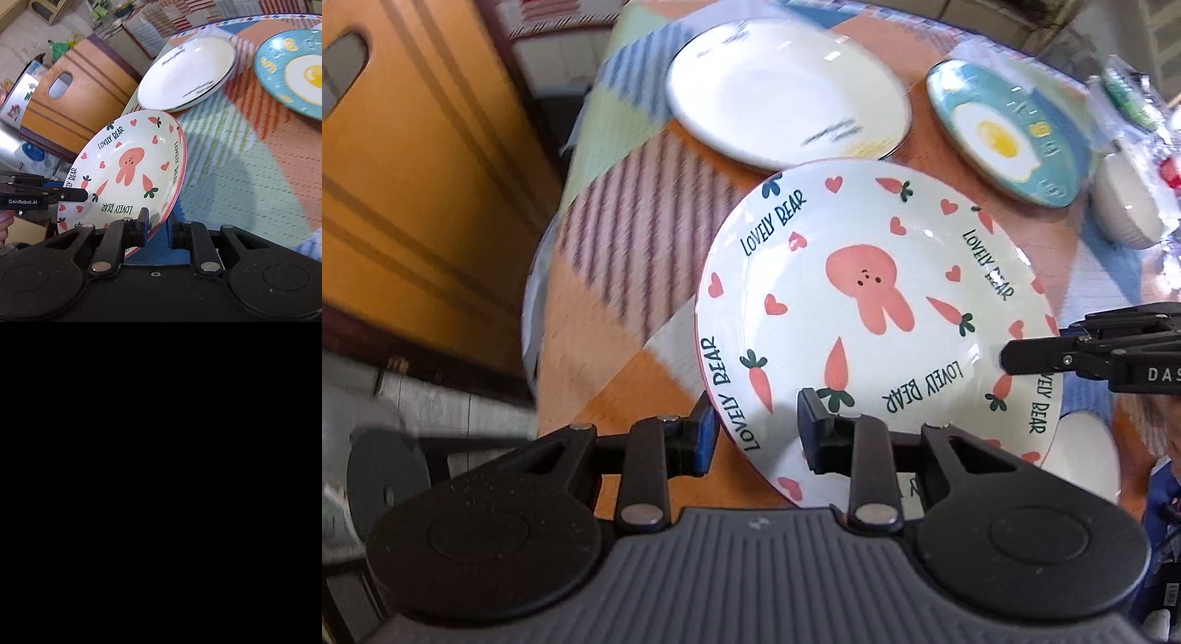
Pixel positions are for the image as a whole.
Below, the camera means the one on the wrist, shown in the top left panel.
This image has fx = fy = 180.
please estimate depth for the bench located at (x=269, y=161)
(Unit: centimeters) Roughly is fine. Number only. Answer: 17
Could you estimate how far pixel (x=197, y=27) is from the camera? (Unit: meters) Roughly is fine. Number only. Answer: 0.41
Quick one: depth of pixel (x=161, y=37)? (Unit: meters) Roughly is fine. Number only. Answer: 1.26
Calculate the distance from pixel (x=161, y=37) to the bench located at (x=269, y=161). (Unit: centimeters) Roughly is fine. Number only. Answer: 149
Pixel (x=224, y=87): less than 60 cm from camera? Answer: yes
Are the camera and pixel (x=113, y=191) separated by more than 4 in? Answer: yes
